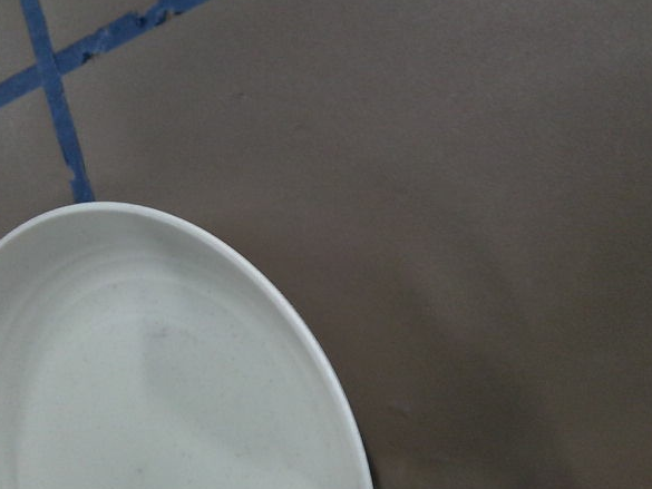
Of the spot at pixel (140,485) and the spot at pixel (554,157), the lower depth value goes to the spot at pixel (554,157).
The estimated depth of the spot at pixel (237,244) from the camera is 19.3 cm.
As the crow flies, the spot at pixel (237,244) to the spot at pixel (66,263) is 7.2 cm.
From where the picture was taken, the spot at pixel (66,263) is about 20.5 cm away.
